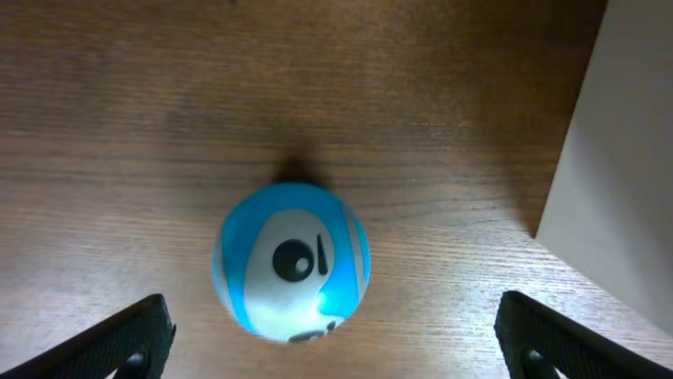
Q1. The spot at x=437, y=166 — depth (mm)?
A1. Close to 159 millimeters.

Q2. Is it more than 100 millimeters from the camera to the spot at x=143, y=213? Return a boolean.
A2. True

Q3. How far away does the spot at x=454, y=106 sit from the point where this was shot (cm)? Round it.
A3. It's about 15 centimeters away.

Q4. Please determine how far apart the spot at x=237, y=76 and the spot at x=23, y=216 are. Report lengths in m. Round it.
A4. Somewhere around 0.12 meters.

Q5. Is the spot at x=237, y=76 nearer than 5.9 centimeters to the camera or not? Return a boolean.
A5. False

